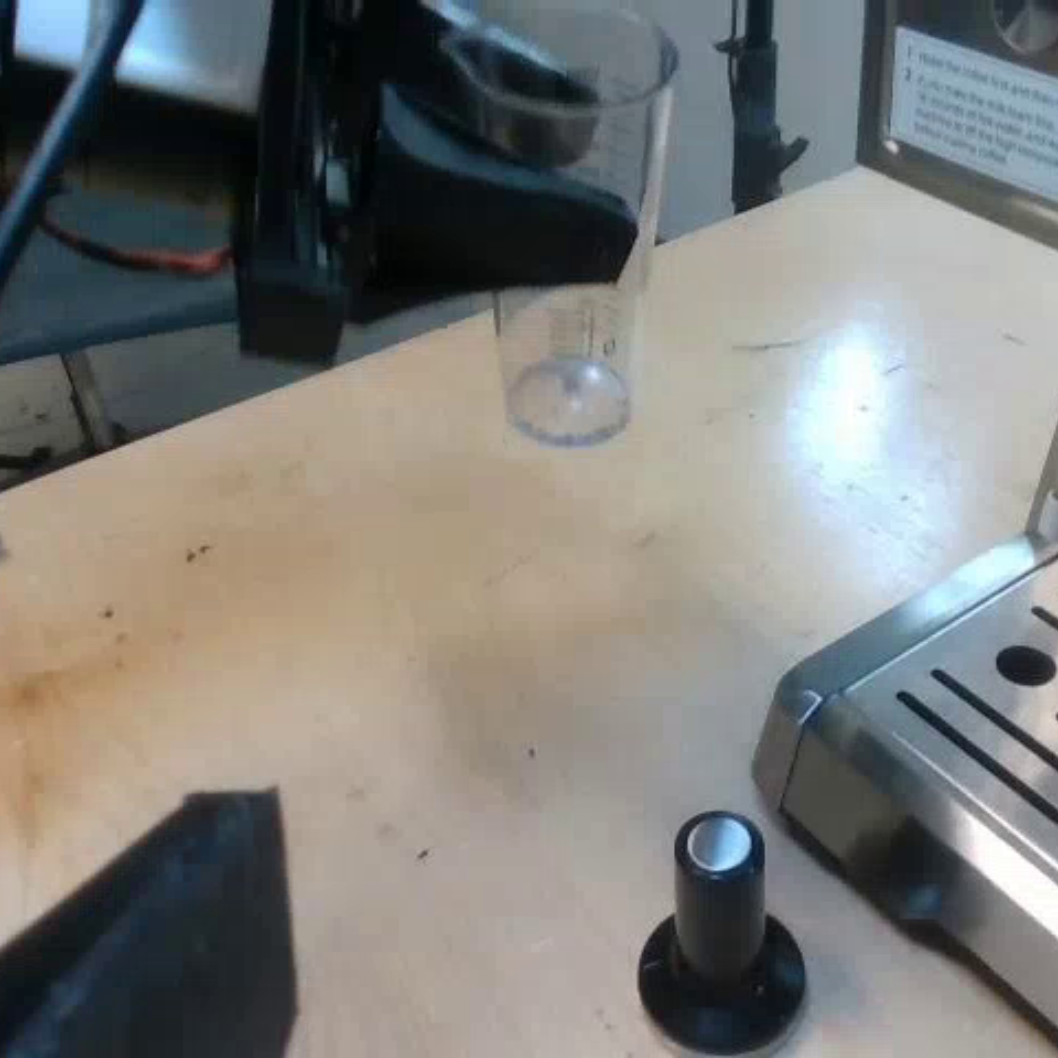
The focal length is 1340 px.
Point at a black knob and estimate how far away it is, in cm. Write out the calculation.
Position in the image: (717, 940)
Endpoints: (655, 933), (787, 933)
Apparent size = 787 - 655 = 132 px
Actual size ≈ 4.0 cm
Distance from the camera = focal length * actual size / apparent size = 1340 * 4.0 / 132 = 40.6 cm
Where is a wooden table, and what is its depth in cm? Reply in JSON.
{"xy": [382, 618], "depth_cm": 54.4}
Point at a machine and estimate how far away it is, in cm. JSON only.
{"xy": [1045, 111], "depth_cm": 27.5}
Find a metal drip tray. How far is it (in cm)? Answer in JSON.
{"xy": [977, 717], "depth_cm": 41.5}
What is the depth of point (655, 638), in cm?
52.9
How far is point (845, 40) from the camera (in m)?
1.672
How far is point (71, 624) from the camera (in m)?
0.548
